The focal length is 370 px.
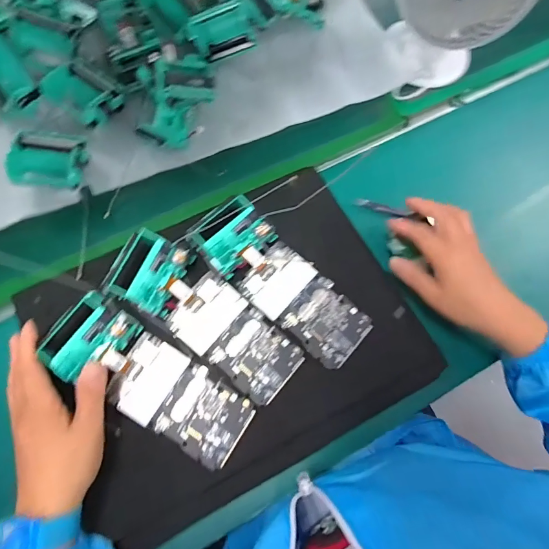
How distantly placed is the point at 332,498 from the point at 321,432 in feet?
0.364

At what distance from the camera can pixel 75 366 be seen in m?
0.320

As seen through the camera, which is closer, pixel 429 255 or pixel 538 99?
pixel 429 255

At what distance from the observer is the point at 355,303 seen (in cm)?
38.3

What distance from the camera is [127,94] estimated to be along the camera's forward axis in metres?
0.461

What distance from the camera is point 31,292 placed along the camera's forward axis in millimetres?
367

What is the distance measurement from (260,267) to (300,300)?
0.054 meters

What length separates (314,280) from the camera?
0.384 m

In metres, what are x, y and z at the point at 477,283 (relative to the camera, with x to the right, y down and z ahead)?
(0.196, 0.009, 0.354)

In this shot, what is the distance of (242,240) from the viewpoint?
37.0 centimetres

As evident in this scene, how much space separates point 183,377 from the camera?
0.348 meters

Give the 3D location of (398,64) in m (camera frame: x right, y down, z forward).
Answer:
(0.165, -0.277, 0.498)

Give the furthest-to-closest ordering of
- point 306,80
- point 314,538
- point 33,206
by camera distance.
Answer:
point 306,80
point 33,206
point 314,538

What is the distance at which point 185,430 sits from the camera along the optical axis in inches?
13.14

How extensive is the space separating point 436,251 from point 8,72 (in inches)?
20.14

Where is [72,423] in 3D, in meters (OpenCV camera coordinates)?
(-0.162, 0.120, 0.299)

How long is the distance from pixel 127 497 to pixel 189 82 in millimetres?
428

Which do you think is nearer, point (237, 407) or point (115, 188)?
point (237, 407)

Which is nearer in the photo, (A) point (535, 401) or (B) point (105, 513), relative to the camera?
(B) point (105, 513)

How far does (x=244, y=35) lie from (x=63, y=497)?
50.5 cm

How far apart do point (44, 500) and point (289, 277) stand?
27.0cm

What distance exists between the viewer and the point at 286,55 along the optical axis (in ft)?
1.609

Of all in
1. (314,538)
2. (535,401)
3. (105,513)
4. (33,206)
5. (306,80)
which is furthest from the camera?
(306,80)
